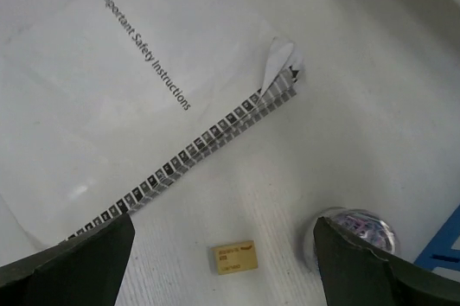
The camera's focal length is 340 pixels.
Treating the picture as a map oriented with north at the top, which is further south: the white booklet or the eraser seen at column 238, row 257?
1. the white booklet
2. the eraser
Answer: 2. the eraser
After rotating the photo 90 degrees clockwise, is the eraser lower or higher than the white booklet?
1. lower
2. higher
Answer: 1. lower
Sweeping your eyes across the image from left to right, which do you reach first, the eraser or the white booklet?
1. the eraser
2. the white booklet
Answer: 2. the white booklet
